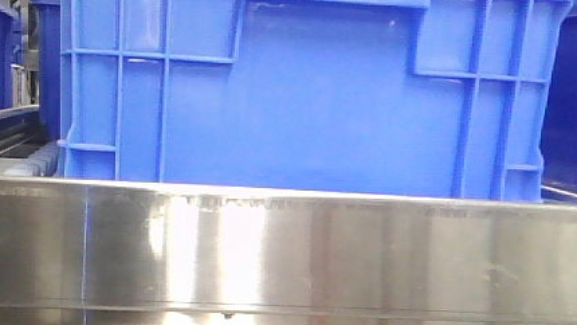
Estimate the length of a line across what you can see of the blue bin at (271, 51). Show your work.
Physical span ≈ 30.0 cm
Opposite edges: (60, 41), (552, 66)
Span in pixels = √((552 − 60)² + (66 − 41)²) = 493 px
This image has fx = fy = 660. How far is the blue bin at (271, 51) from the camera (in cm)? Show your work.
Distance = focal length × physical span ÷ span in pixels = 660 × 30.0 ÷ 493 = 40.2 cm
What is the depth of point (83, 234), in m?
0.338
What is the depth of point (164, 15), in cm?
37.9
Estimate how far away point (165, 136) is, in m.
0.390
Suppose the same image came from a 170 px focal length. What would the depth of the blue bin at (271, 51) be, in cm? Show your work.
Distance = focal length × physical span ÷ span in pixels = 170 × 30.0 ÷ 493 = 10.3 cm
